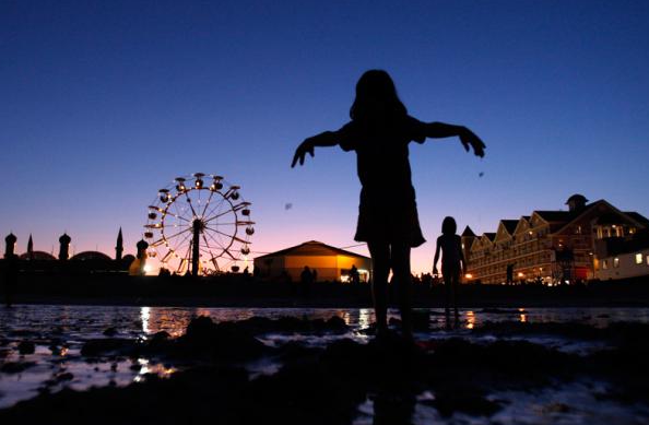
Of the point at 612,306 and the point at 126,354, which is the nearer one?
the point at 126,354

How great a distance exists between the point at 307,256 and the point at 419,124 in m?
55.1

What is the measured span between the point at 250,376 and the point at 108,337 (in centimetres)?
239

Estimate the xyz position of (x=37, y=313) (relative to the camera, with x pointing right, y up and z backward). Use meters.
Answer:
(-5.57, -1.95, -8.83)

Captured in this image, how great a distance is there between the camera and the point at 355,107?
153 inches

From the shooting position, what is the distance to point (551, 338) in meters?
4.31

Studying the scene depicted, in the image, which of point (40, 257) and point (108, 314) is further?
point (40, 257)

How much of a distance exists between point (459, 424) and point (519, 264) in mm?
75718

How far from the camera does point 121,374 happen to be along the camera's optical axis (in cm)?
215

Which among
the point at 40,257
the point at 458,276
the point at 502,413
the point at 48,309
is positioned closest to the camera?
the point at 502,413

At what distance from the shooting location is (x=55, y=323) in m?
5.76

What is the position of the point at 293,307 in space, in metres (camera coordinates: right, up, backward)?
(-1.01, -3.06, -14.99)

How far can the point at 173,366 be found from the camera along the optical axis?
242 centimetres

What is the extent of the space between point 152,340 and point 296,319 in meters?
2.76

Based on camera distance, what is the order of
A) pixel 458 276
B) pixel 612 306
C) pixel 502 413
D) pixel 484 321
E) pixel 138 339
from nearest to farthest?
pixel 502 413
pixel 138 339
pixel 484 321
pixel 458 276
pixel 612 306

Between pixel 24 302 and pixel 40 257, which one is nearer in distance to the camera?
pixel 24 302

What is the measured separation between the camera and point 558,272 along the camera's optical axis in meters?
58.8

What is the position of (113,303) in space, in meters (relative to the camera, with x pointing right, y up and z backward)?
(-7.62, -3.27, -16.50)

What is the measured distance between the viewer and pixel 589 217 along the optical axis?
204 feet

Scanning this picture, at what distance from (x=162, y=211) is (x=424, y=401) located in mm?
46781

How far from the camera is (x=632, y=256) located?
52.0 metres

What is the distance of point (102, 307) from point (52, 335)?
30.3ft

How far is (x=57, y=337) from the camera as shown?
396 centimetres
